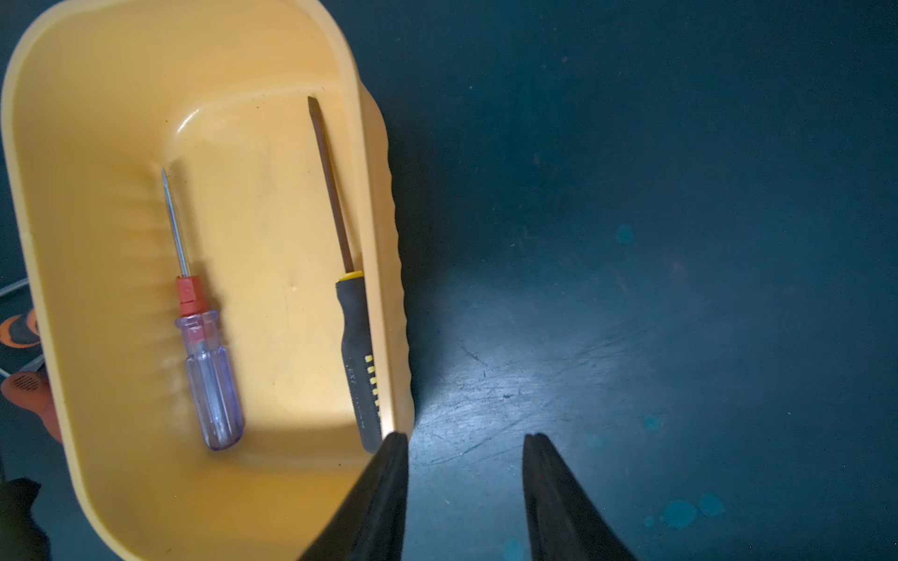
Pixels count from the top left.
1. how far left or right do the fingers have to go to be in line with the screwdriver at 210,377
(in cm)
Left by 15.8 cm
2. Along the direction of approach, how far does the screwdriver at 210,377 lie ahead of the tips in cm?
8.8 cm
